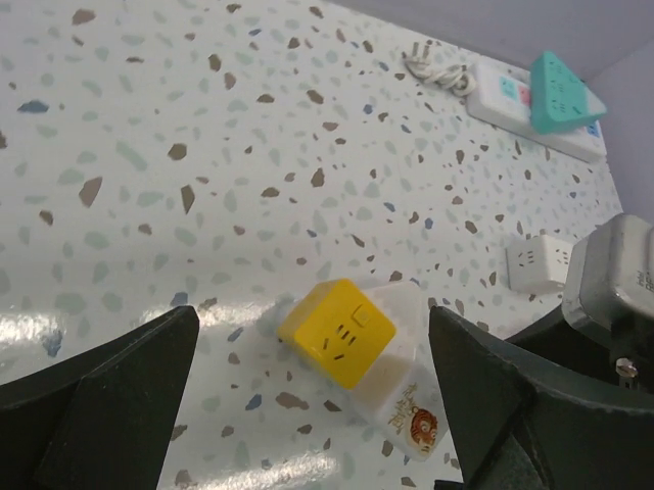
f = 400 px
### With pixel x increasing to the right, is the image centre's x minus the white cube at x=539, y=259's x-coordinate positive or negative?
Negative.

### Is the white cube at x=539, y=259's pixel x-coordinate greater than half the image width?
Yes.

